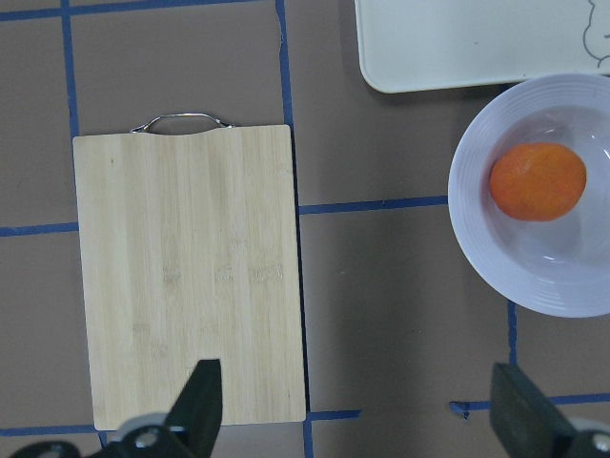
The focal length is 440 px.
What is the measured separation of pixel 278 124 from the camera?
500mm

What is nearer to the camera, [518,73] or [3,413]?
[518,73]

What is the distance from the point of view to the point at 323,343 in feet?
1.678

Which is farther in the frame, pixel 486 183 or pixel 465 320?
pixel 465 320

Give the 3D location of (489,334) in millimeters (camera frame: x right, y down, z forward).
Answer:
(208, 118, 505)

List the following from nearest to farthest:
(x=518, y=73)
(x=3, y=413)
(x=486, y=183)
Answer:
1. (x=486, y=183)
2. (x=518, y=73)
3. (x=3, y=413)

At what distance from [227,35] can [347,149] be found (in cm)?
18.5

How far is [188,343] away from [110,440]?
0.155 m

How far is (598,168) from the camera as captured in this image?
0.461 meters

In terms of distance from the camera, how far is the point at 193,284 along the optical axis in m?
0.500

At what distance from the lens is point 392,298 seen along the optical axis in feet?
1.664

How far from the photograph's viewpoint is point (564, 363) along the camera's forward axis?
503 millimetres

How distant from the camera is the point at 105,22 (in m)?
0.498

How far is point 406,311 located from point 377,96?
0.806 ft

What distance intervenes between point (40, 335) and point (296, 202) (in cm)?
33.9

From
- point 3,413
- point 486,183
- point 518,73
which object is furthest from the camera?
point 3,413

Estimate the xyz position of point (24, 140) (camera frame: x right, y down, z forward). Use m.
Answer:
(-0.325, -0.104, 0.506)

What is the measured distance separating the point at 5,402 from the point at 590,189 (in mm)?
706

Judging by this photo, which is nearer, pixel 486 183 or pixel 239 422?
pixel 486 183

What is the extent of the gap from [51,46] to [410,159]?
0.427m

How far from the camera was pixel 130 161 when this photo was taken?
49.6 cm

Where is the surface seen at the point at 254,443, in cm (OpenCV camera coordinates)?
(-6.3, 24.9, 51.9)

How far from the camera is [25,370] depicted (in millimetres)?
521
